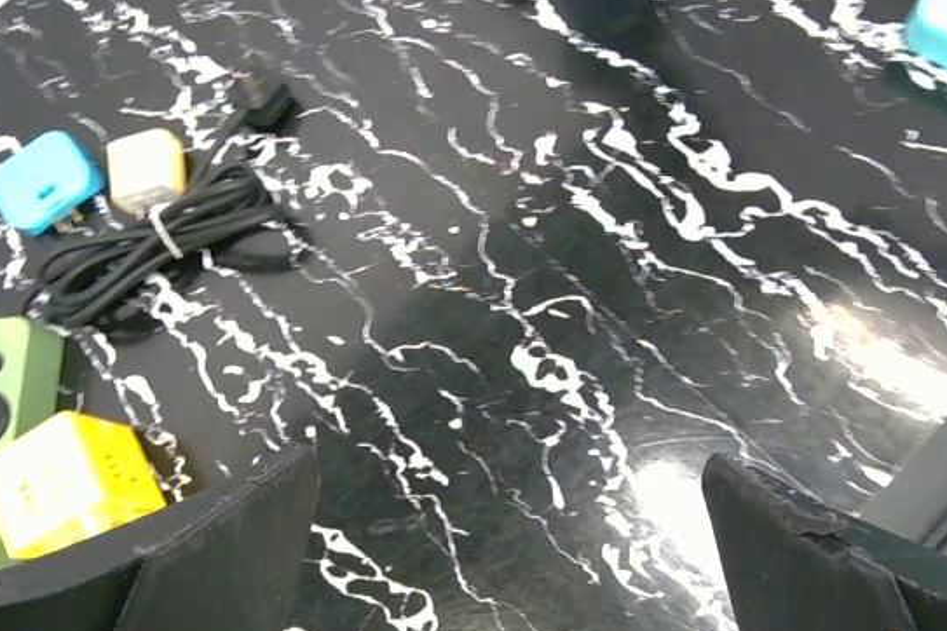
### Which side of the frame should the arm head for if it wants to avoid the black plug at pixel 260,93: right or left?
Right

### Which side of the yellow cube at pixel 74,480 is the black plug at pixel 260,93 on, left or right?
Right

### Which side border of the image, left or right, has more space between it and the yellow cube at pixel 74,480?
Right

